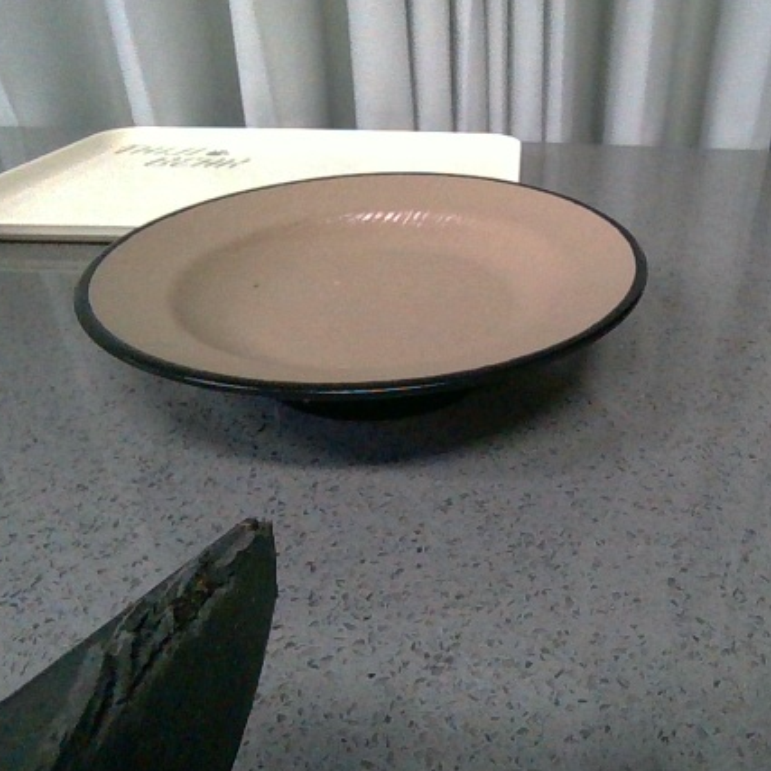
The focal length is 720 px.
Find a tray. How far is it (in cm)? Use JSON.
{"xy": [109, 183], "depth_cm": 55.3}
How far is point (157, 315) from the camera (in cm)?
27.6
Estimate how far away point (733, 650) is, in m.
0.188
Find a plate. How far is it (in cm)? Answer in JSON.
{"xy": [334, 291], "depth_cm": 34.2}
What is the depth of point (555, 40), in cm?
64.4
